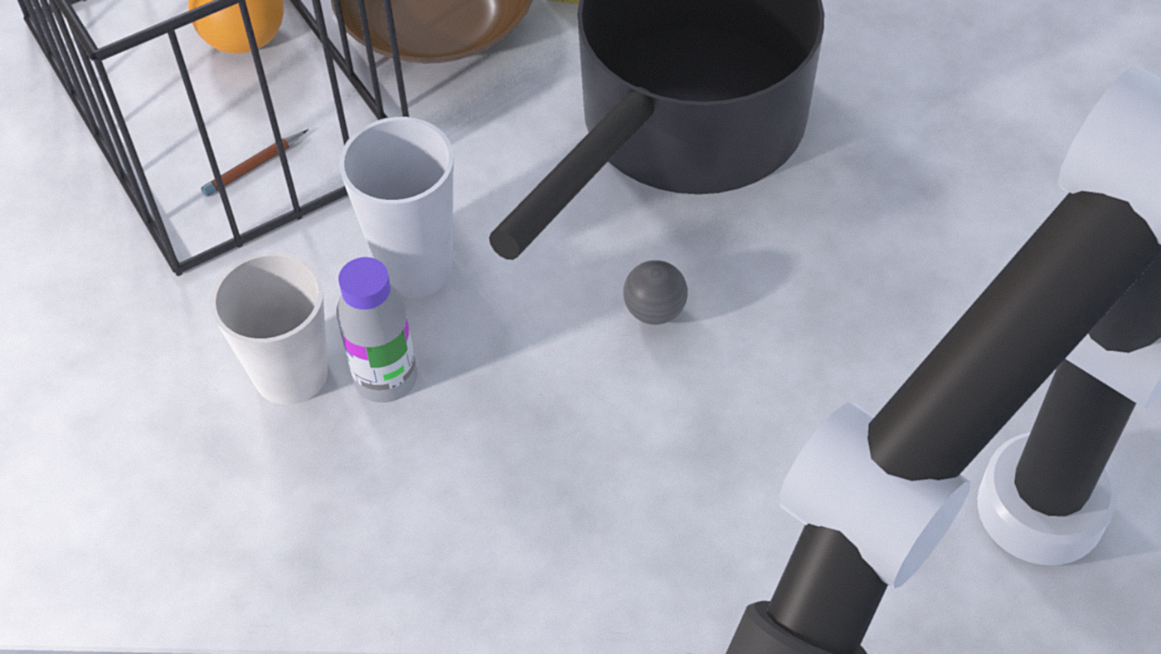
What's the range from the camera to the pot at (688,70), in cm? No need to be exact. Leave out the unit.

119

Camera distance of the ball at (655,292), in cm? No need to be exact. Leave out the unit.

103

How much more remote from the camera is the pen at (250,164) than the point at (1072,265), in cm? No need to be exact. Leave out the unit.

49

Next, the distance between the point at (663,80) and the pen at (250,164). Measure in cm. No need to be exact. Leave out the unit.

31

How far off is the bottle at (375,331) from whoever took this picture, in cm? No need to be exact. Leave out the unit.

97

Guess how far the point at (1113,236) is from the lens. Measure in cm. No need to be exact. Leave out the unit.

64

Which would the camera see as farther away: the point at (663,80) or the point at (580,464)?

point at (663,80)

